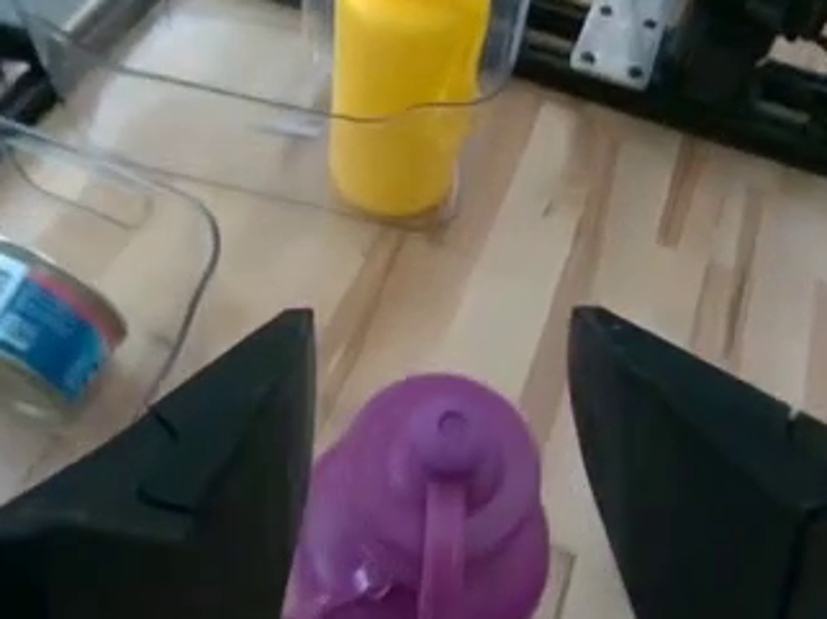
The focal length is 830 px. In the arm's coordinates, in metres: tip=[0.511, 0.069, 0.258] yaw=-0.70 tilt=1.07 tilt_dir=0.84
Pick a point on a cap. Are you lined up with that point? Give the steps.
Cap: pixel (437, 422)
Where the gripper would land, going straight down: (390, 585)
Offset right in the image ≈ 0.009 m
Offset up in the image ≈ 0.026 m
Image right, in the arm's axes = (cos(yaw), sin(yaw)) = (cos(-0.70), sin(-0.70)) = (0.765, -0.644)
Image up, in the arm's axes = (-sin(yaw), cos(yaw)) = (0.644, 0.765)
Move = offset right × image right + offset up × image up = 0.009 × (0.765, -0.644) + 0.026 × (0.644, 0.765) = (0.024, 0.014) m
Goal = tip + move = (0.511, 0.069) + (0.024, 0.014) = (0.535, 0.083) m
Length of the move = √(0.024² + 0.014²) = 0.028 m
Lined up (within 0.02 m)? 0.028 ≥ 0.02, so no
